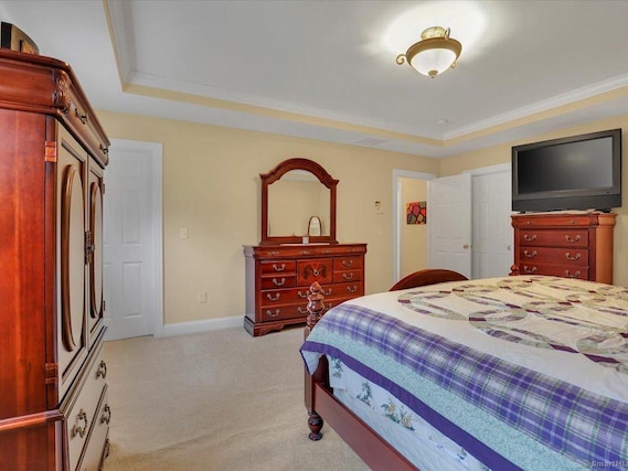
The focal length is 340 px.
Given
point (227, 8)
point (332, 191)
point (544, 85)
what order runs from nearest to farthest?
point (227, 8) → point (544, 85) → point (332, 191)

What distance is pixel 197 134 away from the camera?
3.87 metres

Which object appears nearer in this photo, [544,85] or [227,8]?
[227,8]

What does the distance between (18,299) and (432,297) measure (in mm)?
1608

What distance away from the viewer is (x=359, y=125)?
420 cm

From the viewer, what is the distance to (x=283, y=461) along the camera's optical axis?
168 cm

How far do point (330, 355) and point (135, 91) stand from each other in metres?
2.90

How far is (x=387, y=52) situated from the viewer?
2.64 metres

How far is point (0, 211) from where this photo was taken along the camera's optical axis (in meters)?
0.89

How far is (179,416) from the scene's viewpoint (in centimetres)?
212

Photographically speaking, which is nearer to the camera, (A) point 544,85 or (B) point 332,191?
(A) point 544,85

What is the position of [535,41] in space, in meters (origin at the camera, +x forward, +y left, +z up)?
(2.43, -1.64, 1.44)

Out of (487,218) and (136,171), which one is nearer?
(136,171)

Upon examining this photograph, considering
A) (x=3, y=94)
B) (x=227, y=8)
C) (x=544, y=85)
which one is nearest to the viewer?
(x=3, y=94)

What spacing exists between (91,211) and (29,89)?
2.18 ft

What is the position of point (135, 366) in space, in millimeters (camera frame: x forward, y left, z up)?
(2889, 1487, -1096)

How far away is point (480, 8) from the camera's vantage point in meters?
2.10

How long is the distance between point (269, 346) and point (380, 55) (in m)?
2.78

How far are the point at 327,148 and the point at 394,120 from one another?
3.14 feet

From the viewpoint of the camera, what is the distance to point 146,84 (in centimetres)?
312

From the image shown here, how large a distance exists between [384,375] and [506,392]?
483mm

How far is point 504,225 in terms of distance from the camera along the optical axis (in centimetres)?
466

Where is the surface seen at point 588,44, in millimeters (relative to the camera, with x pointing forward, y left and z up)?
(2466, -2073, 1439)
